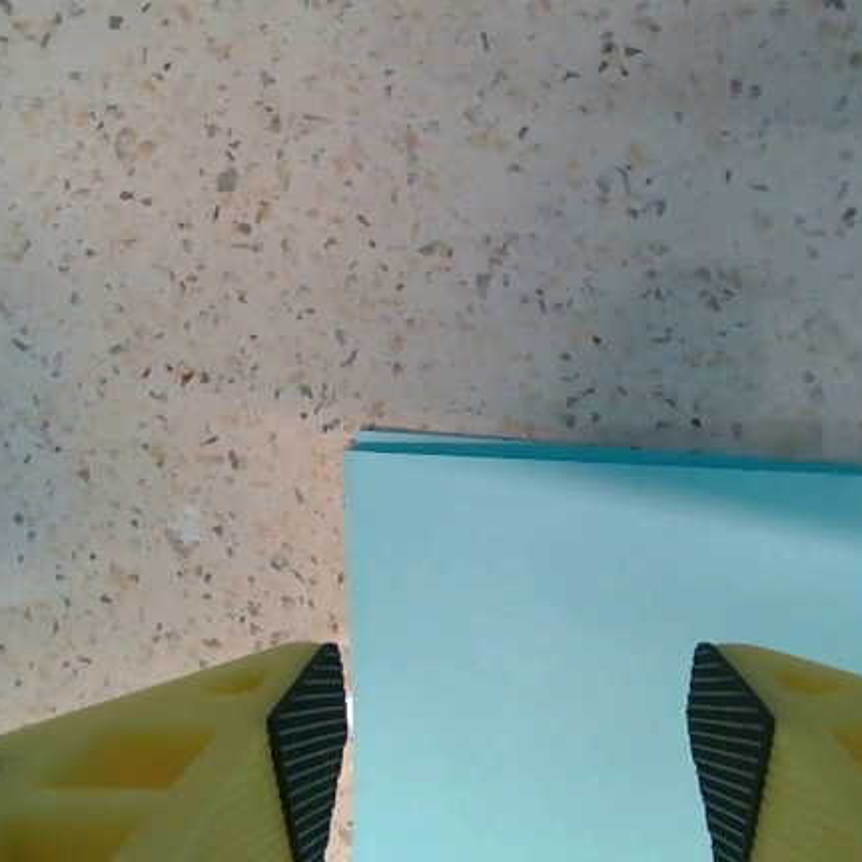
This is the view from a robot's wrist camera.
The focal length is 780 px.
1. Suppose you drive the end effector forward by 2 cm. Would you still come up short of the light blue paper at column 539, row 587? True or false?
True
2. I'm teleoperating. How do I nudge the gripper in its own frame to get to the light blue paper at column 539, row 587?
Right: 0.5 cm, down: 2.4 cm and forward: 4.5 cm
